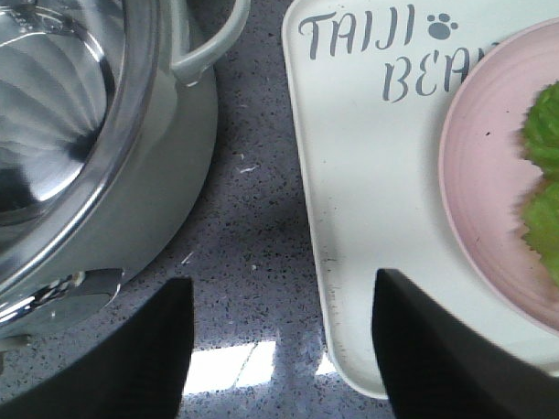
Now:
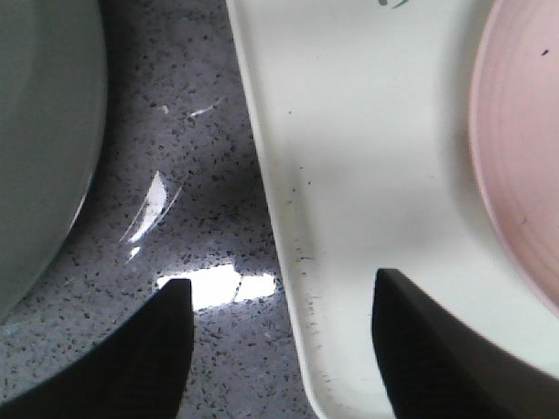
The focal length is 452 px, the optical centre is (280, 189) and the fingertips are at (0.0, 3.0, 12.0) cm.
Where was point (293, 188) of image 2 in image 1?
[324, 211]
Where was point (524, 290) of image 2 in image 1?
[482, 288]
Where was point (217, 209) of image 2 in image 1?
[271, 224]
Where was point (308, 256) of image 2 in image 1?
[333, 258]
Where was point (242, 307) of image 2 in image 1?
[284, 295]
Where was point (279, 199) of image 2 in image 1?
[315, 218]
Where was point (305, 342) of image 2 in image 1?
[329, 318]
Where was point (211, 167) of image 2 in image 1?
[269, 195]
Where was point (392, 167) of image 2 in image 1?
[391, 200]
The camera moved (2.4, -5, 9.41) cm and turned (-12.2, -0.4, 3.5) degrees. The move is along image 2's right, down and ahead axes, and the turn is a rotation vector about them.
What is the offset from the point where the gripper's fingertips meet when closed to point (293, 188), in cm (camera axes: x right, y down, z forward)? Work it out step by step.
Same point in image 1: (324, 211)
Lens distortion: small
Without the rotation = (324, 211) rotated by (12.2, 0.4, -3.5) degrees = (326, 111)
Shift in y = 111 - 188 = -77 px
Pixels from centre = 111 - 189 = -78 px
Depth = (focal length * move down - pixels from centre * move ahead) / shift = (452 * (-5) - (-78) * 9.41) / (-77) = (-2260 - (-733.98)) / (-77) = -1526.02 / (-77) = 19.8 cm
Right of the camera = (x - centre x) * depth / focal length = (293 - 280) * 19.8 / 452 = 0.6 cm
Down from the camera = (y - centre y) * depth / focal length = (188 - 189) * 19.8 / 452 = 0.0 cm
Offset = (right, down, depth) - fingertips = (0.6, 0.0, 19.8) - (0.0, 3.0, 12.0) = (0.6, -3.0, 7.8) cm
If I closed now, would that point be between the fingertips? no
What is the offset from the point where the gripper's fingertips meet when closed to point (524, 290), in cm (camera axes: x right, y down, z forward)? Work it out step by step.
Same point in image 1: (482, 288)
Lens distortion: small
Without the rotation = (482, 288) rotated by (12.2, 0.4, -3.5) degrees = (484, 178)
Shift in y = 178 - 290 = -112 px
Pixels from centre = 178 - 189 = -11 px
Depth = (focal length * move down - pixels from centre * move ahead) / shift = (452 * (-5) - (-11) * 9.41) / (-112) = (-2260 - (-103.51)) / (-112) = -2156.49 / (-112) = 19.3 cm
Right of the camera = (x - centre x) * depth / focal length = (524 - 280) * 19.3 / 452 = 10.4 cm
Down from the camera = (y - centre y) * depth / focal length = (290 - 189) * 19.3 / 452 = 4.3 cm
Offset = (right, down, depth) - fingertips = (10.4, 4.3, 19.3) - (0.0, 3.0, 12.0) = (10.4, 1.3, 7.3) cm
If I closed now, would that point be between the fingertips? no
